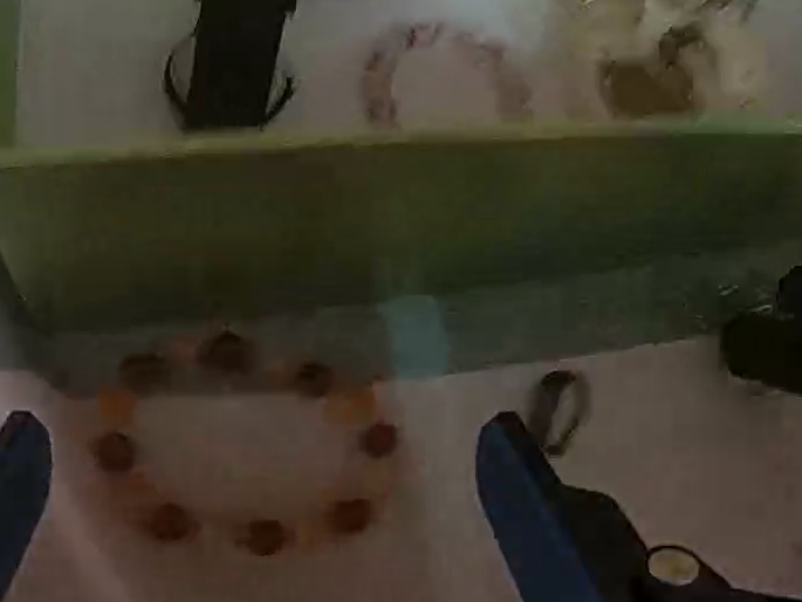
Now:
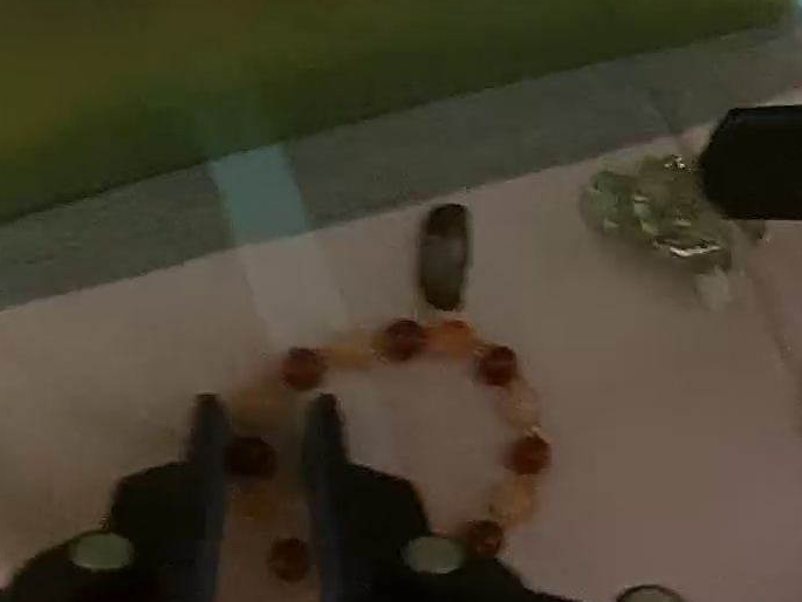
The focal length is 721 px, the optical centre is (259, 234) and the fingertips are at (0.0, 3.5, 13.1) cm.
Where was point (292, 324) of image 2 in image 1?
[434, 448]
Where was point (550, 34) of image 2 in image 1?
[668, 238]
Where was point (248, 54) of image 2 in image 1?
[429, 232]
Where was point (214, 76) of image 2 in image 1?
[396, 239]
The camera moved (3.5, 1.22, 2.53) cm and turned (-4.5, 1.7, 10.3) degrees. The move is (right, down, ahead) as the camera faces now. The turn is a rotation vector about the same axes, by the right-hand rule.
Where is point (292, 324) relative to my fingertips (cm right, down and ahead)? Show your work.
Match in image 1: (434, 448)
Lens distortion: too large to triangulate
Depth by eye ≈ 13.3 cm
Right of the camera = (x - centre x) * depth / focal length = (292 - 259) * 13.3 / 721 = 0.6 cm
Down from the camera = (y - centre y) * depth / focal length = (324 - 234) * 13.3 / 721 = 1.7 cm
From the fingertips = (right, down, depth) - fingertips = (0.6, 1.7, 13.3) - (0.0, 3.5, 13.1) = (0.6, -1.8, 0.2) cm
Between the fingers? maybe
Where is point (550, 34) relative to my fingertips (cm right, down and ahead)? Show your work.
Match in image 1: (668, 238)
Lens distortion: too large to triangulate
Depth by eye ≈ 14.1 cm
Right of the camera ≈ 6.2 cm
Down from the camera ≈ -4.3 cm
From the fingertips = (right, down, depth) - fingertips = (6.2, -4.3, 14.1) - (0.0, 3.5, 13.1) = (6.2, -7.8, 1.0) cm
Between the fingers? no
